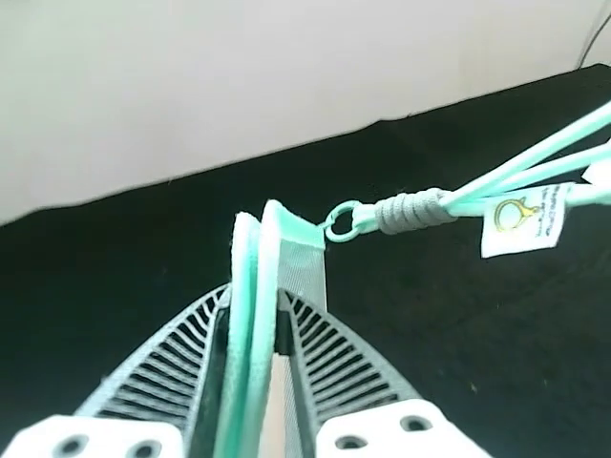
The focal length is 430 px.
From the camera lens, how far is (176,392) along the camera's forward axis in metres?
0.086

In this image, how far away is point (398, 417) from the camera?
7.6 centimetres

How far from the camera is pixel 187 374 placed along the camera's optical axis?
0.302ft

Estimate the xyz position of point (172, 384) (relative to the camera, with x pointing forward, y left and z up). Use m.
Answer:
(0.089, 0.027, -0.032)

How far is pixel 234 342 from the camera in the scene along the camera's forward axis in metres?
0.108

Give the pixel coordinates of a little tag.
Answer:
(524, 218)

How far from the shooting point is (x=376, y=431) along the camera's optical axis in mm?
74

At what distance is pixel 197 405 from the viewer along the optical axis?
8.3cm

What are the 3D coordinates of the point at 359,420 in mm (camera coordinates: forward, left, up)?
(76, -10, -34)

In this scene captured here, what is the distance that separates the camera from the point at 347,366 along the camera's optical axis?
92 millimetres

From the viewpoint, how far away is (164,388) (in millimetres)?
87
